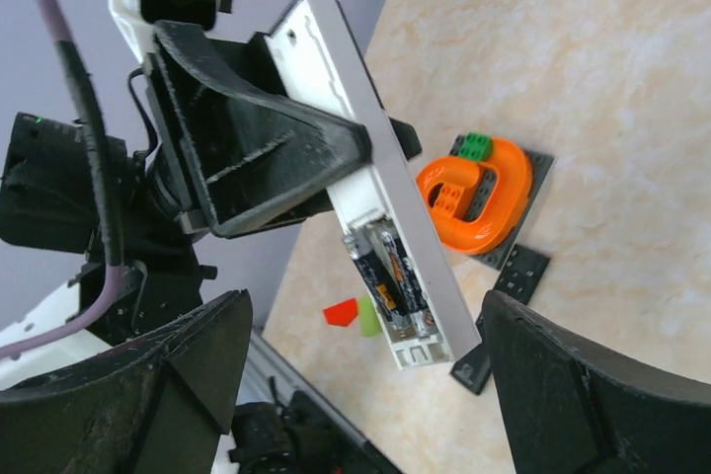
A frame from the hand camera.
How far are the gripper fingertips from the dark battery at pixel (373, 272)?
0.017 metres
